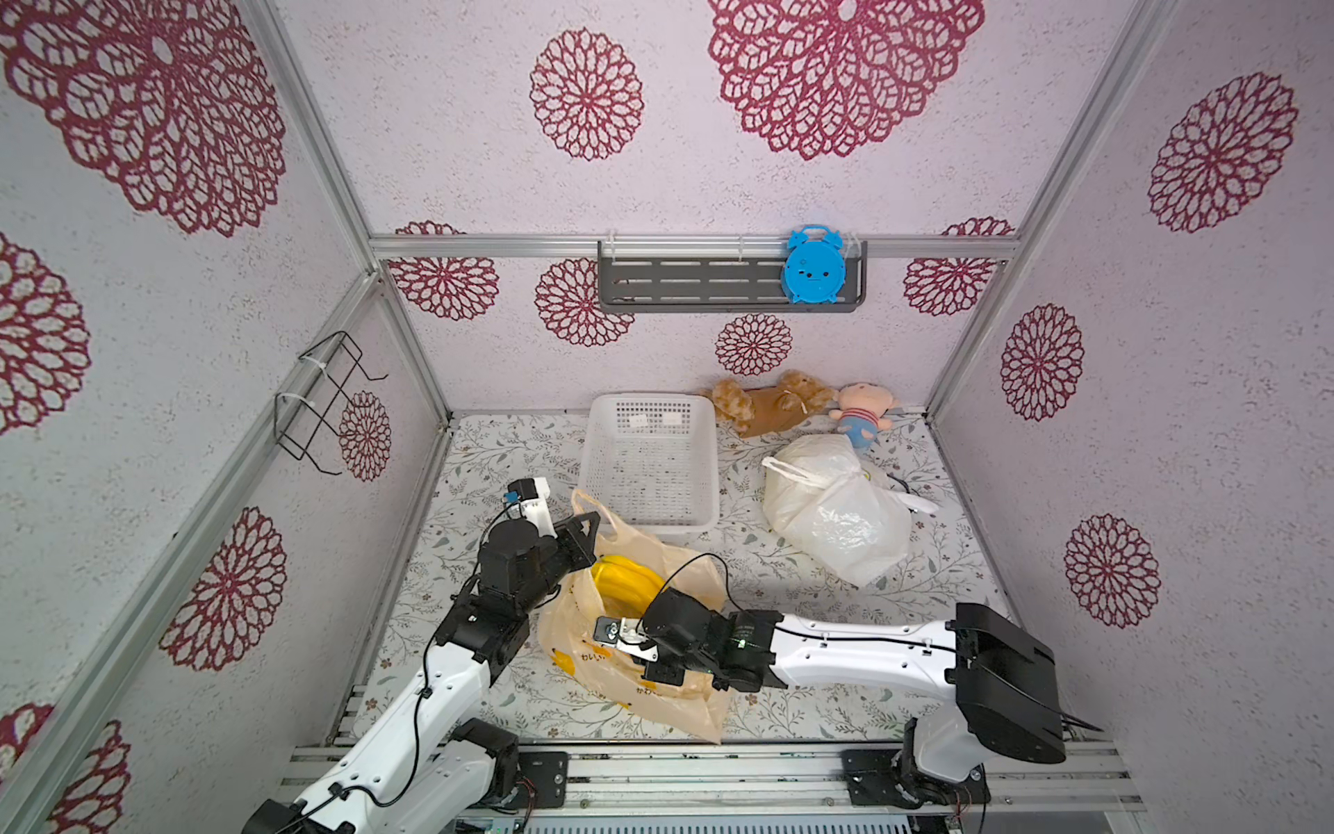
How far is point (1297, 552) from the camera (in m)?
0.562
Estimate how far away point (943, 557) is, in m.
1.001
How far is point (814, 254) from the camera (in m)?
0.912
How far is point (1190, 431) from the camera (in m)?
0.673
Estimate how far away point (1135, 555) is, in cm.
75.1
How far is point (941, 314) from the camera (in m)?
1.087
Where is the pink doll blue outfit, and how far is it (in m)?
(863, 409), 1.156 m
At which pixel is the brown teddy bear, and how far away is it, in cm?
(750, 412), 110.6 cm
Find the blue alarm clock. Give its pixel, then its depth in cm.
(814, 263), 91.9 cm
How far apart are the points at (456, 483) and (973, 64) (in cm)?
114.7
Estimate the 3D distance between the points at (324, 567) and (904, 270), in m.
1.174
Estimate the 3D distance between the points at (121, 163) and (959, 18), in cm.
103.0
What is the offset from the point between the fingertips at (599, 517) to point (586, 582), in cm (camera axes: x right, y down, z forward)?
-1.6, 9.3, -2.5
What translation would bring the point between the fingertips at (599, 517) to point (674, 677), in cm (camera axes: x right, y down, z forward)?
11.3, 20.8, -8.5
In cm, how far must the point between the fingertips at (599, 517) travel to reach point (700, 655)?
28.1
